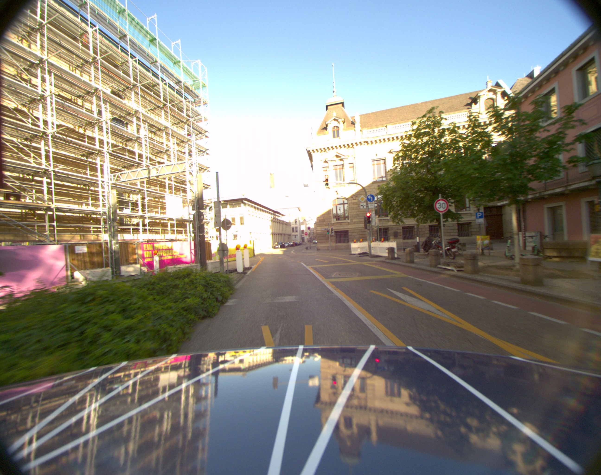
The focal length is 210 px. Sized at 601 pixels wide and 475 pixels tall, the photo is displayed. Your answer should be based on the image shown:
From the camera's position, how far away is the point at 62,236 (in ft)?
44.6

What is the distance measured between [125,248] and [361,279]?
12322 mm

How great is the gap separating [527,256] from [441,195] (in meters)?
6.15

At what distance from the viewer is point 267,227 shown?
179 feet

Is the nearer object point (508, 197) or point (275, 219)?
point (508, 197)

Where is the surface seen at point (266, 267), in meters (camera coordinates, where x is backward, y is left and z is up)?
(-13.80, 2.32, -1.81)

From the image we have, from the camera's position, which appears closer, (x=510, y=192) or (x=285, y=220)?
(x=510, y=192)

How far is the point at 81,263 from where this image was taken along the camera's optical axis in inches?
373

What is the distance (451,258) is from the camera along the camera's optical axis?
11.6m

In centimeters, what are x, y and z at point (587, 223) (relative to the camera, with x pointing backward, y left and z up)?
(-1148, -1556, 88)

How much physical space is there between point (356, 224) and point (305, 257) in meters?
11.9

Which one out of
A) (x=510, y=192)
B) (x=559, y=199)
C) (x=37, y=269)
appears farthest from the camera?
(x=559, y=199)

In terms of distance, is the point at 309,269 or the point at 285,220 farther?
the point at 285,220

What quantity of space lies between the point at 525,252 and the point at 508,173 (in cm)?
1403

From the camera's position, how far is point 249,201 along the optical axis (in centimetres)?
4854

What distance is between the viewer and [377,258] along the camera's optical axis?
581 inches

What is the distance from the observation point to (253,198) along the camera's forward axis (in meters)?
51.5

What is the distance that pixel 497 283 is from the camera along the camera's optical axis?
259 inches

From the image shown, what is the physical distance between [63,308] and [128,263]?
35.2ft

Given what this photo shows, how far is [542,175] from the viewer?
6547 millimetres

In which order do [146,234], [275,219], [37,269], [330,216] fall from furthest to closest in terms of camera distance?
[275,219] > [330,216] > [146,234] > [37,269]

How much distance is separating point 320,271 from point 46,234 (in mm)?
16822

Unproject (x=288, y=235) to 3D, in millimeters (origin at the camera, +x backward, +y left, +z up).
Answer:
(-77516, 4844, 1602)
